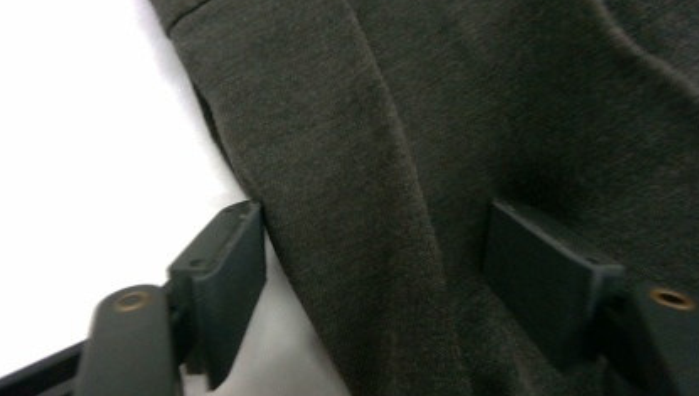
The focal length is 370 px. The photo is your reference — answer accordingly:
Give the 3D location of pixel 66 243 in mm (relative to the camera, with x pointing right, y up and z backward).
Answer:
(-87, -14, -110)

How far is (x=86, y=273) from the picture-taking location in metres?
0.110

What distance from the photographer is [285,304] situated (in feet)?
0.344

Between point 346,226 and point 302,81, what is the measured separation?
45 mm

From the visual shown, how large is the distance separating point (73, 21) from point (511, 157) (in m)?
0.159

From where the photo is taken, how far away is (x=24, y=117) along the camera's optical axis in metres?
0.115

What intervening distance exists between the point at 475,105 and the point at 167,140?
0.351 feet

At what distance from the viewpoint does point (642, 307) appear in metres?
0.063

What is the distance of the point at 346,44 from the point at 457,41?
0.134 feet

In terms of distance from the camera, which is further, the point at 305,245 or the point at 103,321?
the point at 305,245

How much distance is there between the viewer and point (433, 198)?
117 millimetres

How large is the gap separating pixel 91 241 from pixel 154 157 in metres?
0.033

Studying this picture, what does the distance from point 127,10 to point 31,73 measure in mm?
39

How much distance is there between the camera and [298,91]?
0.353ft

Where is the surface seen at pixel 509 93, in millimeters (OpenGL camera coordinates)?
(55, 36, -126)

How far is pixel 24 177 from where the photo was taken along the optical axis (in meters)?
0.111

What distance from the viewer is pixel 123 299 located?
0.065 m

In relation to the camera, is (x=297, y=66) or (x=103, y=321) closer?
(x=103, y=321)

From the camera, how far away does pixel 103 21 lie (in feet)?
0.424

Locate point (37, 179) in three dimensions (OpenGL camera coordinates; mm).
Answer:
(-97, 6, -112)
